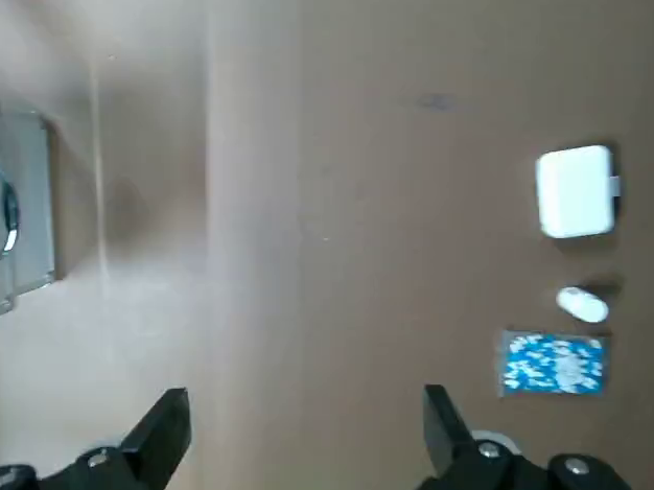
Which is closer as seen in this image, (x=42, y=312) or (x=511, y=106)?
(x=511, y=106)

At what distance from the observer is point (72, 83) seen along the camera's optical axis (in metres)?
0.566

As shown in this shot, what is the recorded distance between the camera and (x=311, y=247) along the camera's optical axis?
1.849 ft

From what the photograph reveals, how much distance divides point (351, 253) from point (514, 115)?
0.275 m

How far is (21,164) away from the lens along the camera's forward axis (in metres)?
0.535

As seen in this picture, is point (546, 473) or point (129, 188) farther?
point (129, 188)

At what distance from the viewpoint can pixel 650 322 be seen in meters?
0.530

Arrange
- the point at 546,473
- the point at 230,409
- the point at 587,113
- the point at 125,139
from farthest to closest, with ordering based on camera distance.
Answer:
the point at 230,409 > the point at 125,139 > the point at 587,113 > the point at 546,473

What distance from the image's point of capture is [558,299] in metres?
0.539

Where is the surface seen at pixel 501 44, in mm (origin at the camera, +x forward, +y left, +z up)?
(501, -219, 251)

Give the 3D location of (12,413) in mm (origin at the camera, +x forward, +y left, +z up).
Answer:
(658, 513, -274)

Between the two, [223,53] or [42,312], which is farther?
[42,312]

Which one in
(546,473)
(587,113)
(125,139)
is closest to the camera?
(546,473)

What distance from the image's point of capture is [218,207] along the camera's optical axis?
570 millimetres

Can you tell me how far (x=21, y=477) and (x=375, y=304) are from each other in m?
0.495

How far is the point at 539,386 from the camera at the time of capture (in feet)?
1.804

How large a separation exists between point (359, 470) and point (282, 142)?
496 mm

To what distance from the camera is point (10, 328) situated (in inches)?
25.02

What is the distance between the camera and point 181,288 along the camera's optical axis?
59.4 centimetres

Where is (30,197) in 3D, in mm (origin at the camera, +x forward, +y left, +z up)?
(554, 405, 64)

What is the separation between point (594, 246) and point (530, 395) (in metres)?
0.224

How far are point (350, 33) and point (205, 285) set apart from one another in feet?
1.299

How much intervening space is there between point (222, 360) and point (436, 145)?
43.3cm
